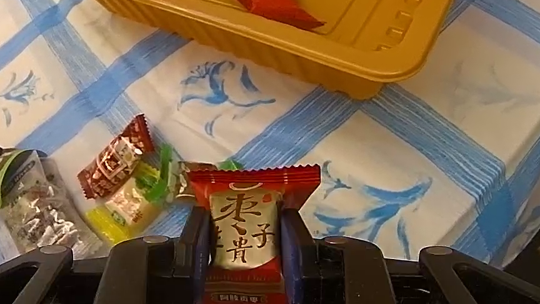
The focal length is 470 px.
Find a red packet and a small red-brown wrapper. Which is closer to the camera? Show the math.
Red packet: pixel (243, 291), depth ≈ 12.4 cm
Small red-brown wrapper: pixel (114, 164), depth ≈ 24.8 cm
Comparison: 12.4 < 24.8
Closer: red packet
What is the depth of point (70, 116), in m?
0.30
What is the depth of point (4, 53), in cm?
35.8
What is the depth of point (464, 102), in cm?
23.2
